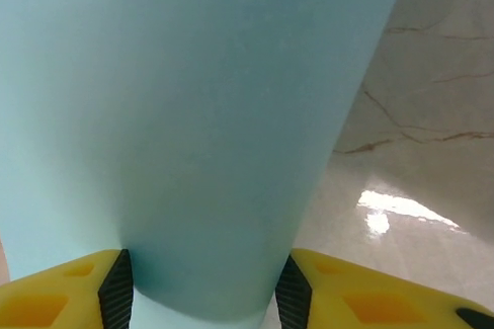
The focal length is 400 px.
Operator: Is the separation between the thin light turquoise paper sheet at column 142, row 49 and the tool tip below 10 centimeters?
Options: Yes | No
Robot: Yes
